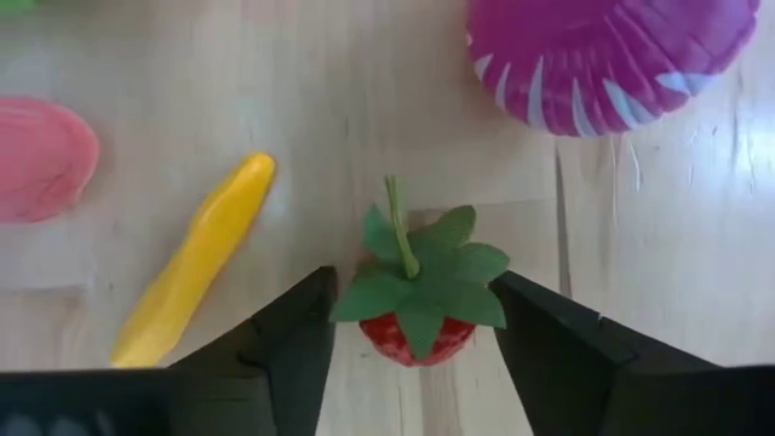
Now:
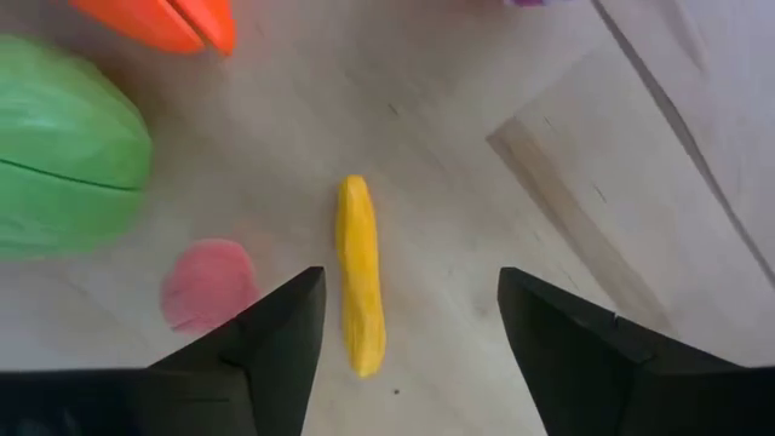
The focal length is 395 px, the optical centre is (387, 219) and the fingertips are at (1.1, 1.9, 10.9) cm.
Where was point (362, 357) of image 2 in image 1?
[130, 348]
